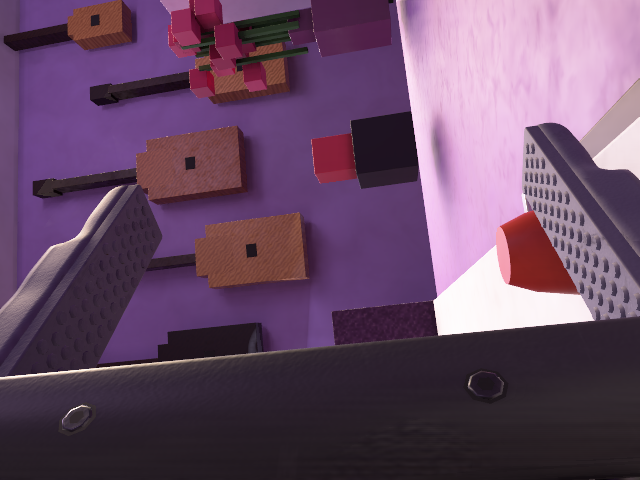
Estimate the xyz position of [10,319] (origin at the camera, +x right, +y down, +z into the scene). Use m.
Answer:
(-0.064, 0.017, 0.107)

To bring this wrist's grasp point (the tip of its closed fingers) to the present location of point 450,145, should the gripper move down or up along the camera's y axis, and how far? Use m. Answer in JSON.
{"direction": "up", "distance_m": 0.139}

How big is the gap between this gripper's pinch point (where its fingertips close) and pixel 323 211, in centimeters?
384.4

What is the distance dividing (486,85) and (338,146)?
0.60 metres

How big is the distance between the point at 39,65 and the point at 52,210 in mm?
1376

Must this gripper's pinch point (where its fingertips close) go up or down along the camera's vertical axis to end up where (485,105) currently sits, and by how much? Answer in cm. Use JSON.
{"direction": "up", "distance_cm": 12.5}

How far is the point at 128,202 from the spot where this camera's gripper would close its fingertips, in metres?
0.06

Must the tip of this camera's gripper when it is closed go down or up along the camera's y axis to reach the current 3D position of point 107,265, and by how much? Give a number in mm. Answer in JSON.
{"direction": "down", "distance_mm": 22}

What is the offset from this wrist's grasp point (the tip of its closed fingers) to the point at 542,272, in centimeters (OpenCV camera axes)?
(7.6, 2.7, 2.8)

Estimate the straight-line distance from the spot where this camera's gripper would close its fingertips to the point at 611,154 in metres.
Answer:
0.09

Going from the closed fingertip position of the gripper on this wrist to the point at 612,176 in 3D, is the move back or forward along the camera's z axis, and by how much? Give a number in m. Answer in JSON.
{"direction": "back", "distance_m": 0.042}

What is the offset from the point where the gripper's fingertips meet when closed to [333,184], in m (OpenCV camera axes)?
(0.103, -0.418, 3.862)

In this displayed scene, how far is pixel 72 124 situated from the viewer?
4.48 metres

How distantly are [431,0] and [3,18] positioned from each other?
500.0 cm

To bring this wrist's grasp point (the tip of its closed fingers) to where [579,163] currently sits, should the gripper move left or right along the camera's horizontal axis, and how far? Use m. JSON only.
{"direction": "right", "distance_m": 0.057}

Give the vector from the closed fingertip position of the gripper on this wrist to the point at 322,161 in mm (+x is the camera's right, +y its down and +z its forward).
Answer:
(3, -153, 956)

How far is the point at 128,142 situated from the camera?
14.310 ft

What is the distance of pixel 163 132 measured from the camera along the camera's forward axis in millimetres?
4325

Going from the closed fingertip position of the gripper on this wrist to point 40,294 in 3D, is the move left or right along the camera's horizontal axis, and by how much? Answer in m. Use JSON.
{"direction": "left", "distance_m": 0.064}

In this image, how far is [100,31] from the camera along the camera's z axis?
4355 mm
